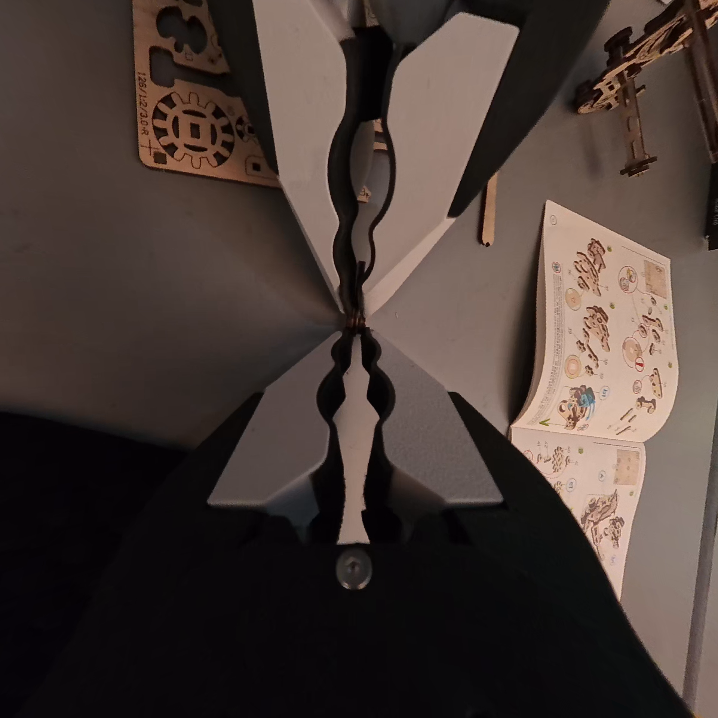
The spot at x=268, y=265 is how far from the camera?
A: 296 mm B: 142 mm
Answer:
B: 142 mm
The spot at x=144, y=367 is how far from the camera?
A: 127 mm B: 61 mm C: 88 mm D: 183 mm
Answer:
A: 127 mm
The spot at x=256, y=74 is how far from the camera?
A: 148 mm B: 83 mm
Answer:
B: 83 mm
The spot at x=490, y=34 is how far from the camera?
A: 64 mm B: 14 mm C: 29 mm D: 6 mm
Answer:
A: 64 mm
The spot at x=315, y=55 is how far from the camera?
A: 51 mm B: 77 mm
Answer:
B: 77 mm
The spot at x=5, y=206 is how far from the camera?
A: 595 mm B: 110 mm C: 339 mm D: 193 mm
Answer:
B: 110 mm
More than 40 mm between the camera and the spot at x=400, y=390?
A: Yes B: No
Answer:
A: Yes
